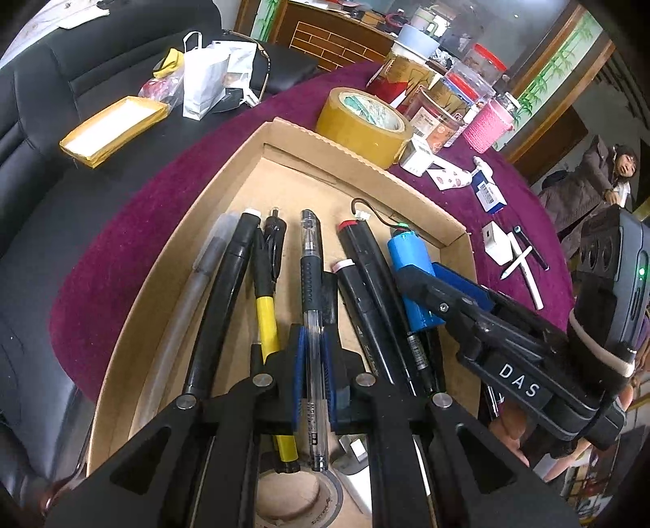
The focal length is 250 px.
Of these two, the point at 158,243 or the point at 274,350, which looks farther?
the point at 158,243

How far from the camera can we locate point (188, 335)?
0.121m

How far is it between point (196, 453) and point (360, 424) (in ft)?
0.165

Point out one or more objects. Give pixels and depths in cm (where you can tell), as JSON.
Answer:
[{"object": "person", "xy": [585, 191]}, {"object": "blue battery pack", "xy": [406, 260]}, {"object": "clear gel pen", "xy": [311, 280]}, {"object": "shallow cardboard tray", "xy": [358, 163], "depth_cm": 18.2}, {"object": "black sofa", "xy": [49, 142]}]

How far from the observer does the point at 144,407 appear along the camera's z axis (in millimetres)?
94

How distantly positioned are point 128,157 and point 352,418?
0.738 m

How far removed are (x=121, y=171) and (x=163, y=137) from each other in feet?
0.550

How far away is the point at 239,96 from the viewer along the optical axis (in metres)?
0.742

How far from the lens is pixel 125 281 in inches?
4.97

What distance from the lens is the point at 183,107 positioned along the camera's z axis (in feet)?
2.063

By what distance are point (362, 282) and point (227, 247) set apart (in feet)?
0.281

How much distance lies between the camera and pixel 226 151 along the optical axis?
198 millimetres

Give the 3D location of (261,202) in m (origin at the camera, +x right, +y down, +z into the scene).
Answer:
(-0.037, -0.047, 0.175)

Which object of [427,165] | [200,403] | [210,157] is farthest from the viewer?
[427,165]

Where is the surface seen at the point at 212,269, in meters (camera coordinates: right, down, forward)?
(-0.057, 0.001, 0.134)

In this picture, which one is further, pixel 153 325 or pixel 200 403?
pixel 153 325

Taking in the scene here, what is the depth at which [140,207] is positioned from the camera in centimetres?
14.9

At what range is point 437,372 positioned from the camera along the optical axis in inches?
5.81
